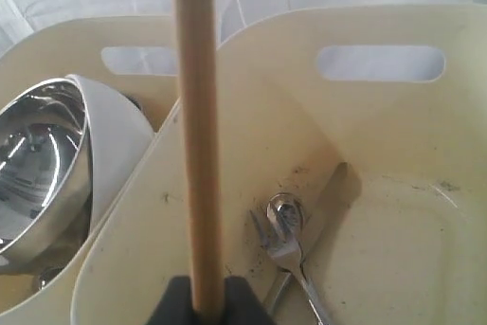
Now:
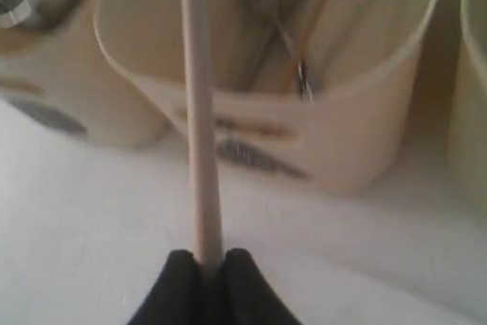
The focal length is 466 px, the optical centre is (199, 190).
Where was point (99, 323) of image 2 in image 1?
out of view
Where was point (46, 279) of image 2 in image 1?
out of view
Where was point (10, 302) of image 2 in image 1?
out of view
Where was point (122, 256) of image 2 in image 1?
out of view
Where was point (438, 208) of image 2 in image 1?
out of view
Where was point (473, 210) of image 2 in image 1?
out of view
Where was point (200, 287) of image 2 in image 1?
on the gripper
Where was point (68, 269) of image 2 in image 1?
out of view
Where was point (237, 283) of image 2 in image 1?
on the gripper
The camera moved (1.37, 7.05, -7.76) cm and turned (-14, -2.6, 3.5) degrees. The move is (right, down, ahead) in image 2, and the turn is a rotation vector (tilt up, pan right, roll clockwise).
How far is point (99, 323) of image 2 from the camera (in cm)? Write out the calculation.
In image 1: out of view, so can't triangulate
Depth by eye ≈ 36.9 cm
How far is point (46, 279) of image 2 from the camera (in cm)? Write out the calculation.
In image 1: out of view, so can't triangulate
Depth by eye ≈ 40.2 cm
